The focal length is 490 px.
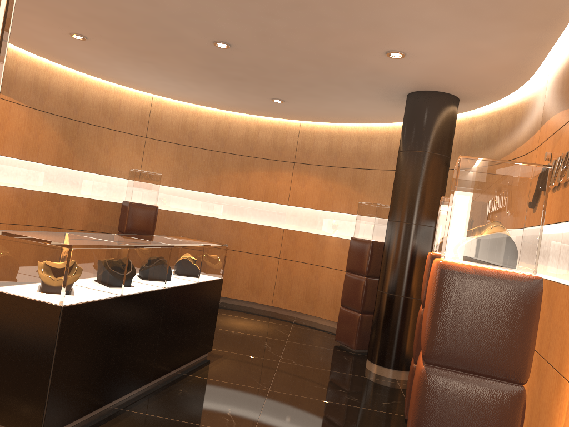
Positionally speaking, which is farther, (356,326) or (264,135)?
(264,135)

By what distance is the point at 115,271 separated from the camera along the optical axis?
3.44m

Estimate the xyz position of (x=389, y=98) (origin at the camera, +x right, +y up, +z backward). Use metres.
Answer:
(1.33, 1.45, -6.24)

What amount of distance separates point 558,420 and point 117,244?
294 cm

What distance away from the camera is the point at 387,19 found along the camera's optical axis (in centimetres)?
399

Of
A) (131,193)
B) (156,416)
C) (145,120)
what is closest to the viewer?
(156,416)

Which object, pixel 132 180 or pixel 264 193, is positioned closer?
pixel 132 180

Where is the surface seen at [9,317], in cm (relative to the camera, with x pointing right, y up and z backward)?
(-171, -65, -306)

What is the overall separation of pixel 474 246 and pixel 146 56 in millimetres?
5056

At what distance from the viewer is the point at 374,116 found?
7.29m

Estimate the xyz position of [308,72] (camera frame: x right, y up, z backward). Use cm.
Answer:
(28, 163, -567)

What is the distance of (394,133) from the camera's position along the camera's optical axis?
758 centimetres

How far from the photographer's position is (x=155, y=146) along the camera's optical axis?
8327 millimetres

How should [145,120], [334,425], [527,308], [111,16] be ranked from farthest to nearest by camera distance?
[145,120] → [111,16] → [334,425] → [527,308]

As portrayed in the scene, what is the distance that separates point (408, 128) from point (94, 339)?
4119 millimetres

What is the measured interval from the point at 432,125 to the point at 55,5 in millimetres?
4155

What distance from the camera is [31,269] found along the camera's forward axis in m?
3.05

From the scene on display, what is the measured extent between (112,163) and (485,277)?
693cm

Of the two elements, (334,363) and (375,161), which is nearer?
(334,363)

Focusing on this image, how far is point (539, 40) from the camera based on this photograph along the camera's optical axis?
3934 mm

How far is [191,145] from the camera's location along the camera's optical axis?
8.53 m

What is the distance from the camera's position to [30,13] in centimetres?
517

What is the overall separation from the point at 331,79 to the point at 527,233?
158 inches
